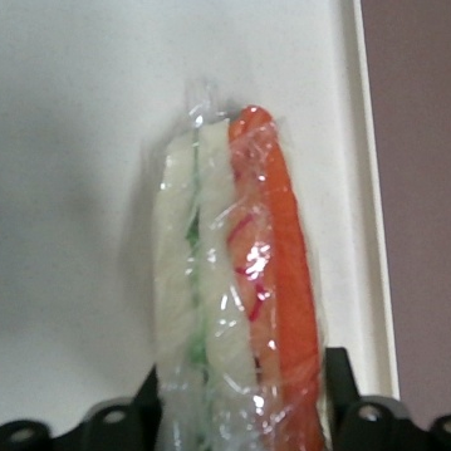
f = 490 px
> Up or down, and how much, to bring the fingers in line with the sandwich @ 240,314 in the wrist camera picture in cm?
2.4 centimetres up
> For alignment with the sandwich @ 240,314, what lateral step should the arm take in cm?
0.4 centimetres left
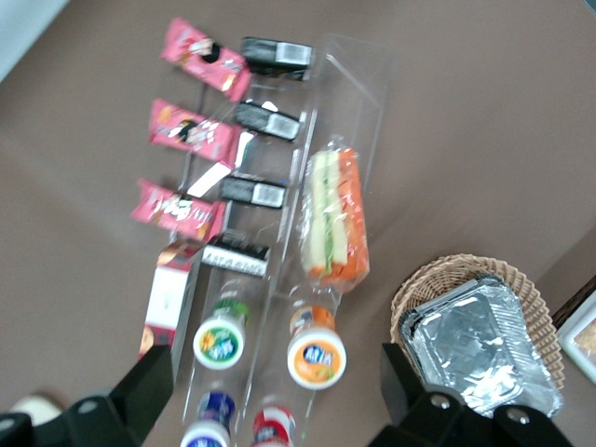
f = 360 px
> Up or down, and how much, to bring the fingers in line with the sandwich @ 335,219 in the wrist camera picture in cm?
3.5 centimetres up
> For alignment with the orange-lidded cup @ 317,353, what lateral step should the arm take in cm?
2.3 centimetres right
